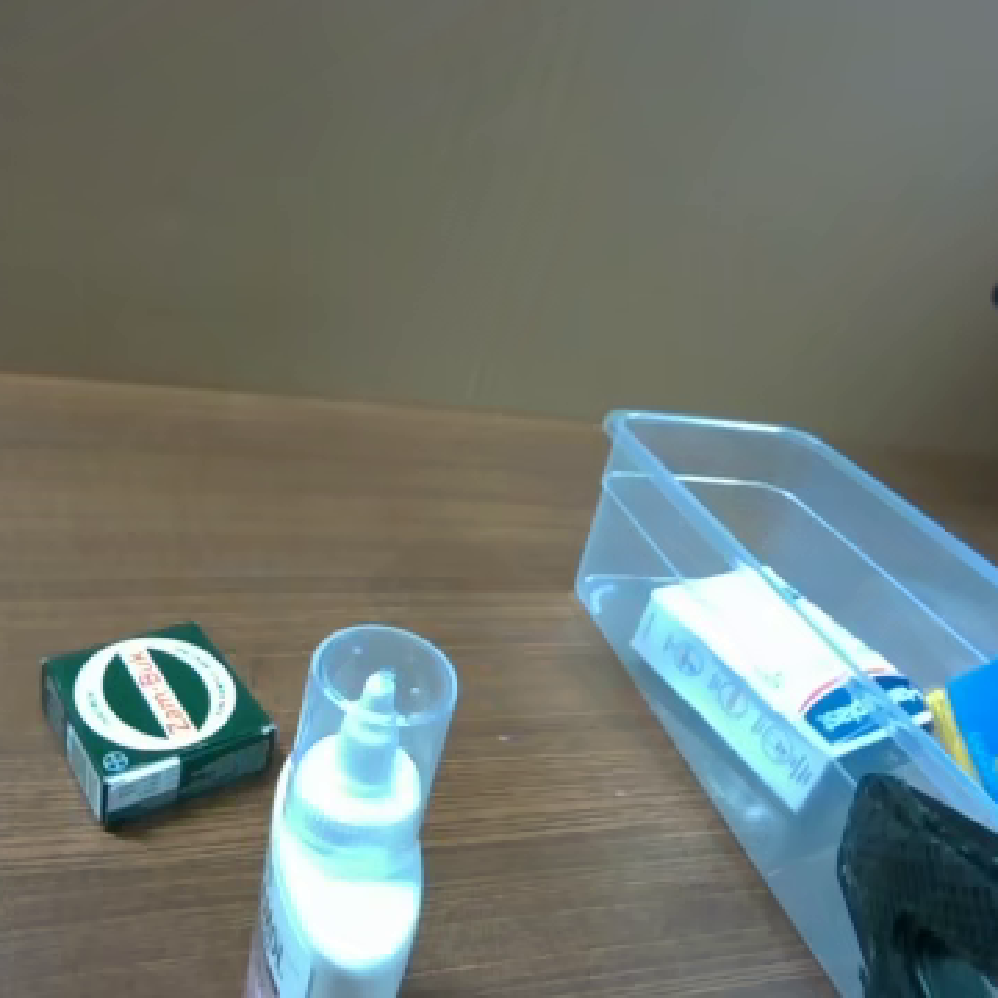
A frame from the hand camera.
(1) what is distance of the green box to the camera
(1) 0.312 meters
(2) 0.668 meters
(3) 1.430 meters
Solution: 1
(2) Would you say the green box is wider than 0.029 meters?
(1) No
(2) Yes
Solution: 2
(3) what is distance of the container at pixel (785, 525) to the camera
(1) 0.494 meters
(2) 0.305 meters
Solution: 1
(4) From where this photo was taken, how far away is the bottle?
(1) 0.023 meters
(2) 0.090 meters
(3) 0.045 meters
(4) 0.179 meters
Solution: 4
